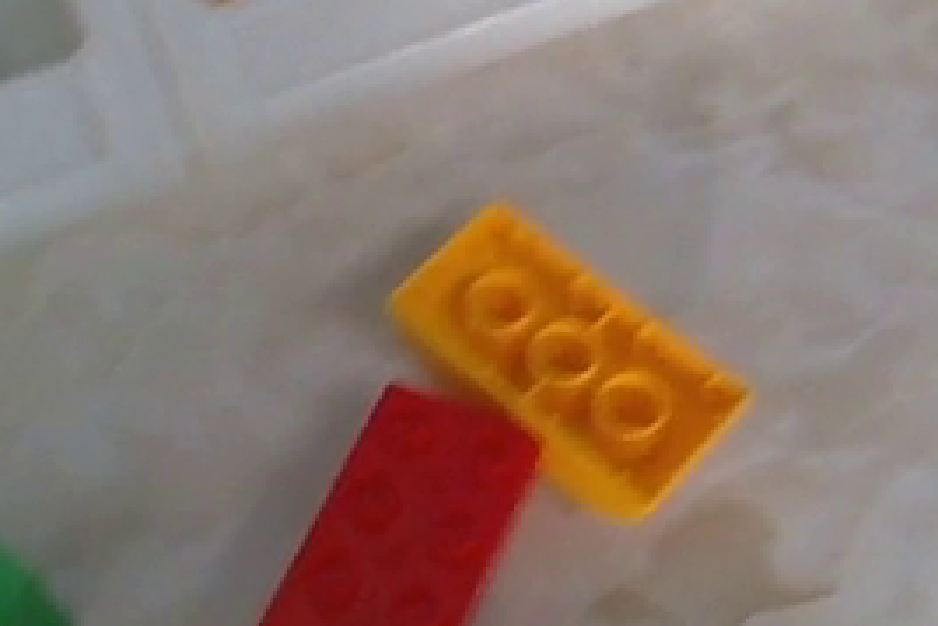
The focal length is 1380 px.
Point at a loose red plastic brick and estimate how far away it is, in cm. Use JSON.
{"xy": [386, 561], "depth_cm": 24.0}
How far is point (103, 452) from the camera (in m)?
0.271
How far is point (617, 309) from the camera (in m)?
0.263
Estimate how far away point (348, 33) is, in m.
0.270
